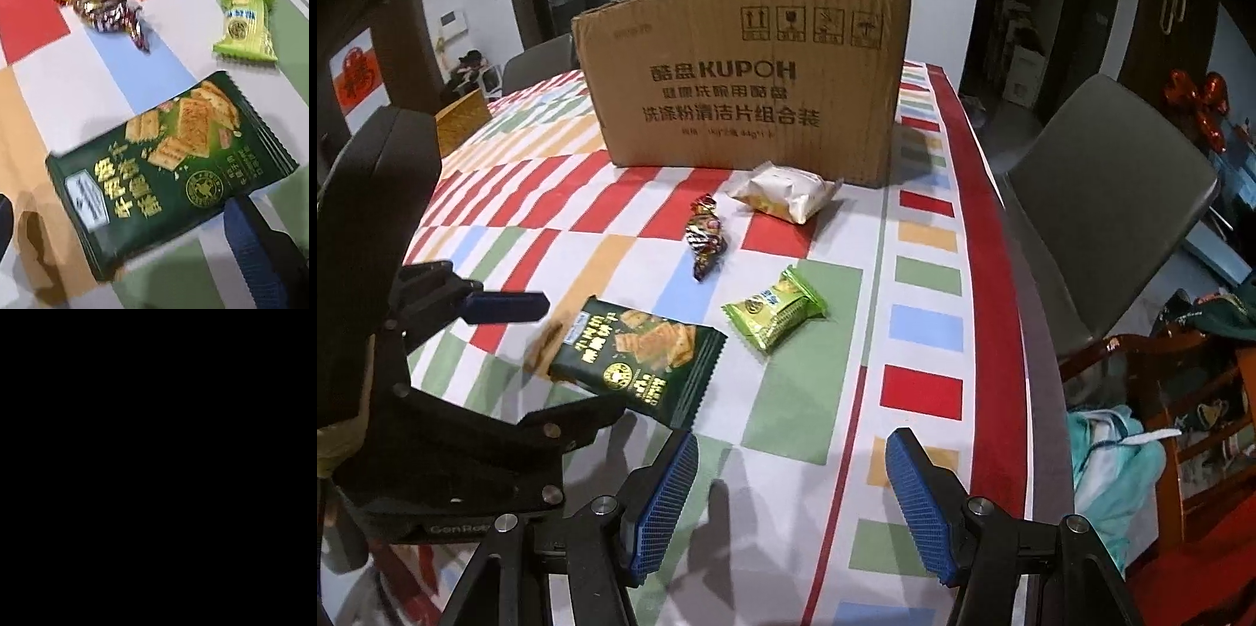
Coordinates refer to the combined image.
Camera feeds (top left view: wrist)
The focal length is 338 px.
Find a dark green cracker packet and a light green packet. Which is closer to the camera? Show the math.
Dark green cracker packet: pixel (172, 166), depth: about 12.1 cm
Light green packet: pixel (246, 26), depth: about 14.1 cm
Comparison: 12.1 < 14.1
Closer: dark green cracker packet
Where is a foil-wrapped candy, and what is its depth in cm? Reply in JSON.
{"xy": [104, 6], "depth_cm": 15.1}
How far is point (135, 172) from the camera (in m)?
0.12
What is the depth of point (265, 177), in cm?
11.9
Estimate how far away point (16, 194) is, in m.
0.13
